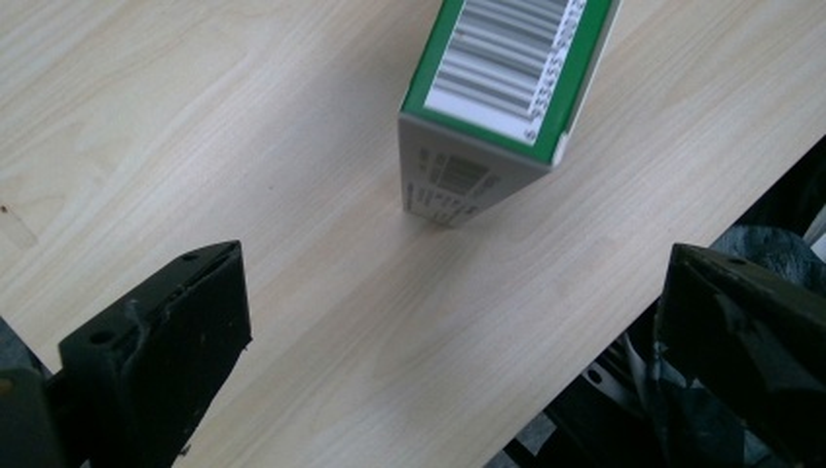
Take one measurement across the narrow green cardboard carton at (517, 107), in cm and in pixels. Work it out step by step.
Physical size: about 2.8 cm
Edge pixels: (417, 70), (572, 128)
Size in pixels = sqrt((572 - 417)^2 + (128 - 70)^2) = 165 px
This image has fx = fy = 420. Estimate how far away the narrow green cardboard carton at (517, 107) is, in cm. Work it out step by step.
Distance from the camera = focal length * physical size / size in pixels = 420 * 2.8 / 165 = 7.1 cm
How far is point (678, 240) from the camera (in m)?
0.213
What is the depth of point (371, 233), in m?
0.209
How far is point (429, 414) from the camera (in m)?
0.204
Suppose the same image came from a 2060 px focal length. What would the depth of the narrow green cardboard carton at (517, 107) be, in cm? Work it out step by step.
Distance from the camera = focal length * physical size / size in pixels = 2060 * 2.8 / 165 = 35.0 cm
